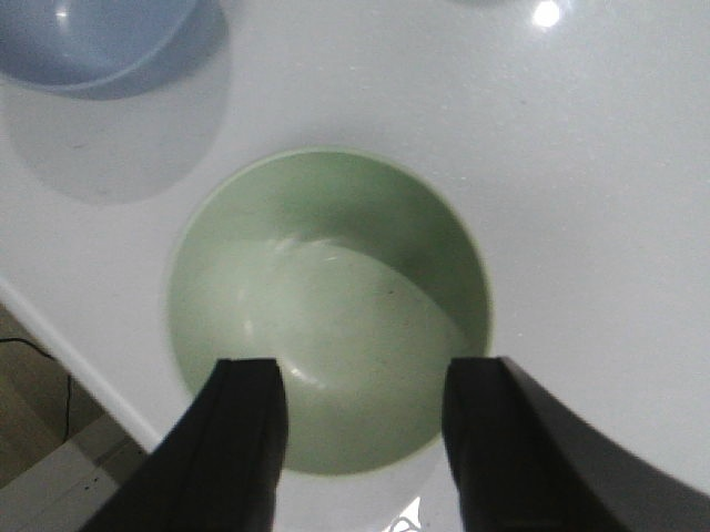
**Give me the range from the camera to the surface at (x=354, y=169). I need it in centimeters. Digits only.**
22.6

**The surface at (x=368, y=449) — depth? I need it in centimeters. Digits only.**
22.1

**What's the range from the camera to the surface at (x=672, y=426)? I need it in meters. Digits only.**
0.249

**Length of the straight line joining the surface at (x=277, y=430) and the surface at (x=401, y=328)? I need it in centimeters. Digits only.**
16.3

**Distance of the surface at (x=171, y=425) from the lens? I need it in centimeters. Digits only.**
27.9

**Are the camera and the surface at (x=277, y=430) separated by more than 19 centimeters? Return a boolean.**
false

